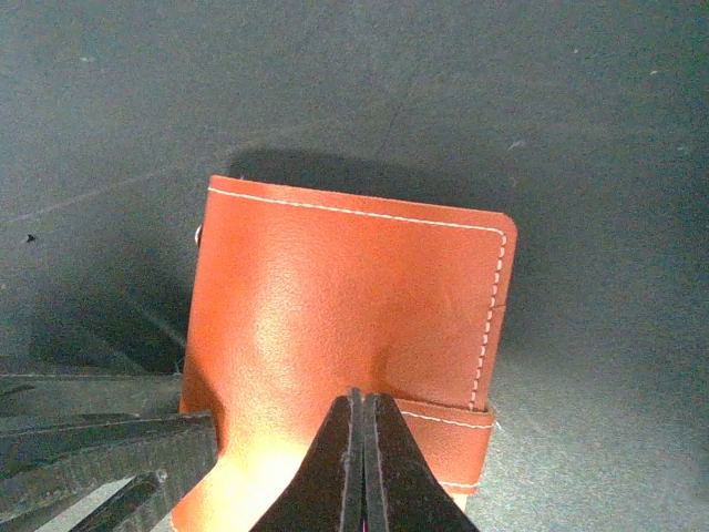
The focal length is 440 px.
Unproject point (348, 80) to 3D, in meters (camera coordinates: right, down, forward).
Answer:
(0.000, -0.048, 0.110)

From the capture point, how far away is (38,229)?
0.128 m

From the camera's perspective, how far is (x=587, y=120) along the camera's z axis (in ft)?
0.342

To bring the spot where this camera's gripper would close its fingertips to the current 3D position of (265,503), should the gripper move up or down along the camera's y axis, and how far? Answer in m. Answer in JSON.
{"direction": "down", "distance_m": 0.027}

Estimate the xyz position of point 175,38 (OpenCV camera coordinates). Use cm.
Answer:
(-4.6, -6.1, 11.4)

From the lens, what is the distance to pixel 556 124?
0.345ft

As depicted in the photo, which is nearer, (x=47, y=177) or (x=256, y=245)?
(x=256, y=245)

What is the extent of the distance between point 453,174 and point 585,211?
0.034 meters

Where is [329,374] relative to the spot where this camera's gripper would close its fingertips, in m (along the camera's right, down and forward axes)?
(-0.008, -0.008, 0.008)

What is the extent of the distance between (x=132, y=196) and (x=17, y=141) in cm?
3.8

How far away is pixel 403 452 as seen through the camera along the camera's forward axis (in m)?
0.065

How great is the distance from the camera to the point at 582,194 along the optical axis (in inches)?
4.21

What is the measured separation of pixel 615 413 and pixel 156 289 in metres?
0.132

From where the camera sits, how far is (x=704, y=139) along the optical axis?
10.1cm

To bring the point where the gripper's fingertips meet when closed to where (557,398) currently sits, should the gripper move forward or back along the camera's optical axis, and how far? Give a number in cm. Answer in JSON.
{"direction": "forward", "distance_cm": 2.0}

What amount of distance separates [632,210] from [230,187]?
98mm

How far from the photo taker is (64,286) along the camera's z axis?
130mm

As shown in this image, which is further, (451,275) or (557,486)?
(557,486)

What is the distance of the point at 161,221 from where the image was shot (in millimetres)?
123

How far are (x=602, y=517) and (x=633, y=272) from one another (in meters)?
0.069

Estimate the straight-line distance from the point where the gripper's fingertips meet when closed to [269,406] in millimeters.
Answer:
25

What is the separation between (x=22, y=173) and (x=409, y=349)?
0.400 ft

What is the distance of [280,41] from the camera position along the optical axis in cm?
11.0

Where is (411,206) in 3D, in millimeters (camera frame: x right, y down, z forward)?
(14, -14, 99)
